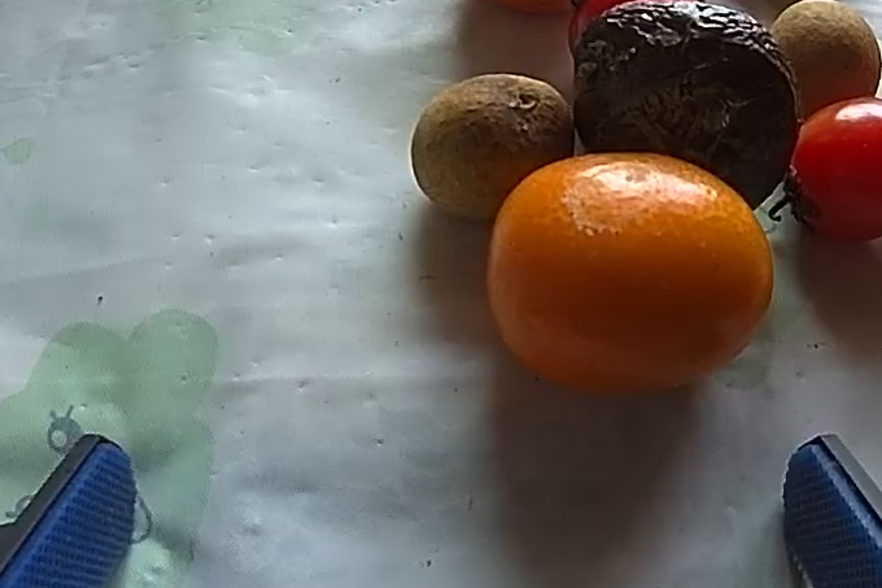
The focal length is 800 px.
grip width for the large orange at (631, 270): 4 cm
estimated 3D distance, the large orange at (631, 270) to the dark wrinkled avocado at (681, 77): 3 cm
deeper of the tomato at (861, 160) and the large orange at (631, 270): the tomato
